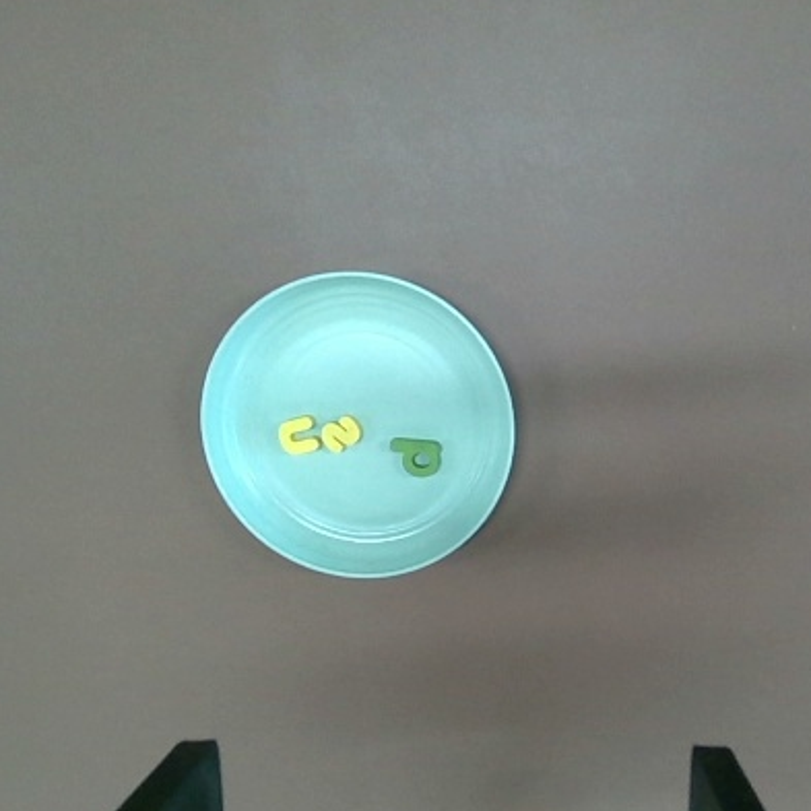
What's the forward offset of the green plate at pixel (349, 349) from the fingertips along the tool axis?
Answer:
about 14.4 in
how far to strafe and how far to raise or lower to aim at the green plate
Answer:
left 3.7 in, up 3.9 in
